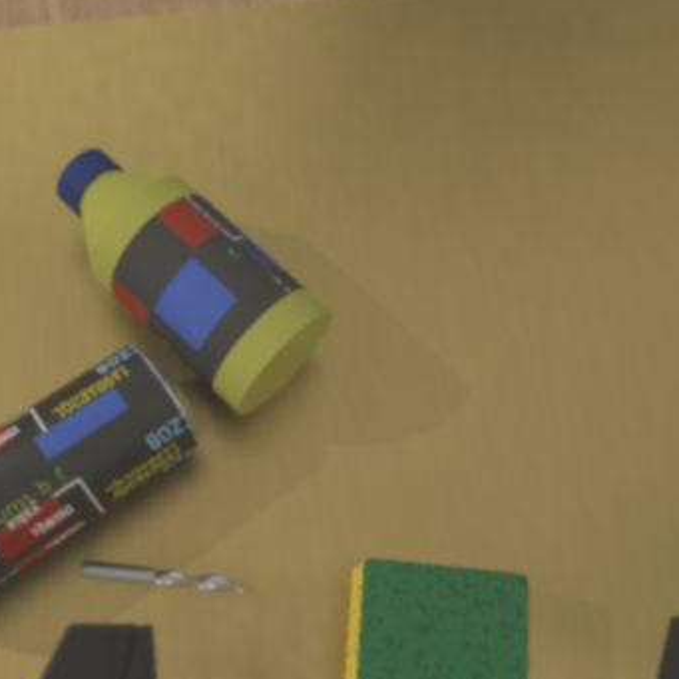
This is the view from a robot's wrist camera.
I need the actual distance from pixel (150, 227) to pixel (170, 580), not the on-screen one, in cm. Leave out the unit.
14.9
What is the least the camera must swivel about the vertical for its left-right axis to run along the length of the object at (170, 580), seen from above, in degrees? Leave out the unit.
4
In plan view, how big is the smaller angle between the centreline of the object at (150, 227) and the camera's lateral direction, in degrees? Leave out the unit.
42
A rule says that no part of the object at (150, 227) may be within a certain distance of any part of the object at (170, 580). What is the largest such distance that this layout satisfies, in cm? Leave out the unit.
7.0
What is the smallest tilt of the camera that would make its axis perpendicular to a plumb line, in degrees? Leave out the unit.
66
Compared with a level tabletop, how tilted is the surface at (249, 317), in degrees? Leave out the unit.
11
